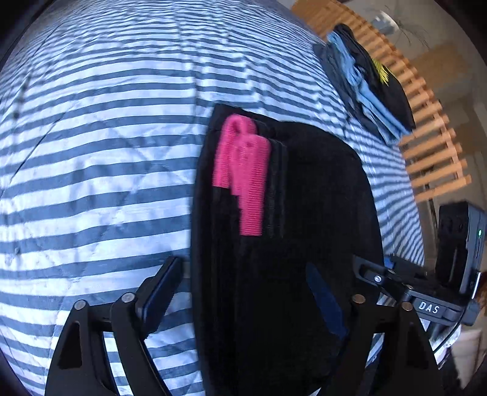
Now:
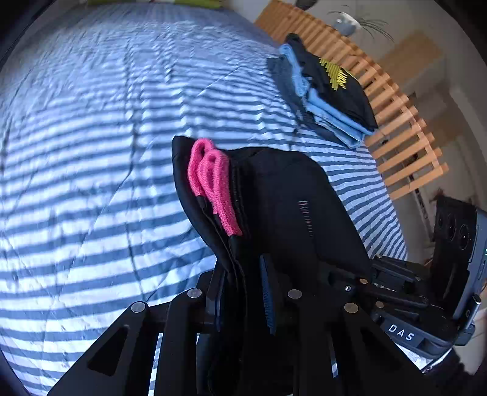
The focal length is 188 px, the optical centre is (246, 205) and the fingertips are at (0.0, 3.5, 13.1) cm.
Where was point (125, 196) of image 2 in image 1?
[186, 151]
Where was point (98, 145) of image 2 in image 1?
[149, 91]
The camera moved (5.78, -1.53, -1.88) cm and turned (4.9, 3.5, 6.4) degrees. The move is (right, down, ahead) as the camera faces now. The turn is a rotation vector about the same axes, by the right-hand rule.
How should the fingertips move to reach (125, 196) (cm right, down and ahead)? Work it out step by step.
In image 1: (186, 151)
Lens distortion: too large to triangulate
Depth by eye ≈ 15.2 cm
Right of the camera ≈ -11.5 cm
Down from the camera ≈ -0.9 cm
From the fingertips = (right, down, depth) - fingertips = (-11.5, -0.9, 15.2) - (0.0, 3.5, 13.1) = (-11.5, -4.4, 2.1) cm
Would closing now pinch that exact spot? no
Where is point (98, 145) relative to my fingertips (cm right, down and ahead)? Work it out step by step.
In image 1: (149, 91)
Lens distortion: too large to triangulate
Depth by eye ≈ 15.3 cm
Right of the camera ≈ -16.6 cm
Down from the camera ≈ -6.8 cm
From the fingertips = (right, down, depth) - fingertips = (-16.6, -6.8, 15.3) - (0.0, 3.5, 13.1) = (-16.6, -10.3, 2.2) cm
Would closing now pinch that exact spot? no
